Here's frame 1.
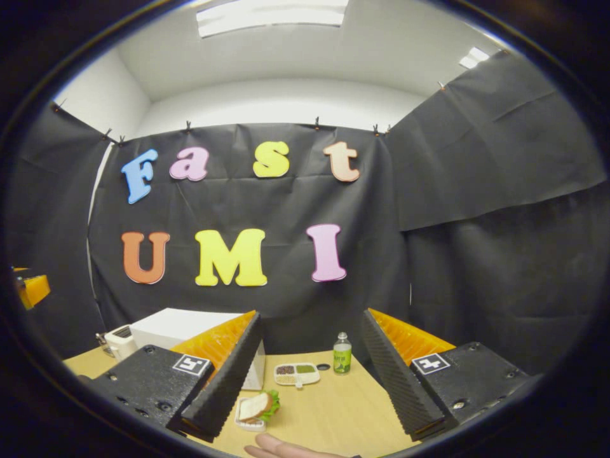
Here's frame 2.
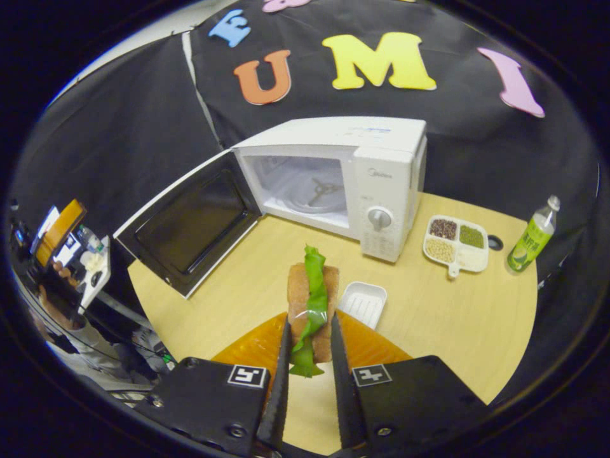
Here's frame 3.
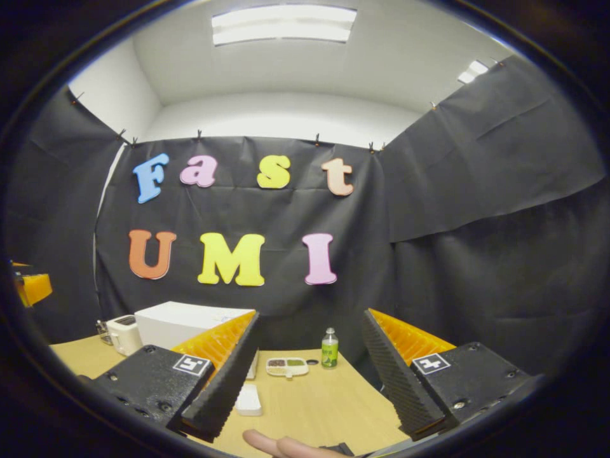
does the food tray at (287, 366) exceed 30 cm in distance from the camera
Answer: Yes.
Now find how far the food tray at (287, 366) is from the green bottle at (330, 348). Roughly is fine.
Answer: 20 cm.
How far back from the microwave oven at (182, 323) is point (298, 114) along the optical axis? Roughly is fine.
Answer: 128 cm.
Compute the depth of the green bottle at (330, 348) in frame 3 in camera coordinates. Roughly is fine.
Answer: 63 cm.
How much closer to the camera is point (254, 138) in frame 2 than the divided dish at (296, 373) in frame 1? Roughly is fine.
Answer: 9 cm.
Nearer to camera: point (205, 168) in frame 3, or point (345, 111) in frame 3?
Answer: Point (205, 168) in frame 3.
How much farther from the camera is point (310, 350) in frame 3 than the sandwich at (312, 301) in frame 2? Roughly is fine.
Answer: 69 cm.
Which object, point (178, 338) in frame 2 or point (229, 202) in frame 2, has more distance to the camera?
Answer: Point (229, 202) in frame 2.
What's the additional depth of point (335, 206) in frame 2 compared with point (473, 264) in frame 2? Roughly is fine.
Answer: 19 cm.
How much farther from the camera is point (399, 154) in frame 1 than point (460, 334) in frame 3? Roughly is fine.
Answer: 50 cm.
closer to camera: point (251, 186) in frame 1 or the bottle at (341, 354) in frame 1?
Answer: The bottle at (341, 354) in frame 1.
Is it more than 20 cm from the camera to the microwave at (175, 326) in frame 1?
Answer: Yes.
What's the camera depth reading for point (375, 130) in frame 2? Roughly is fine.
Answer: 36 cm.
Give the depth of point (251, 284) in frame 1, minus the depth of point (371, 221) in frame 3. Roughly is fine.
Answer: -24 cm.
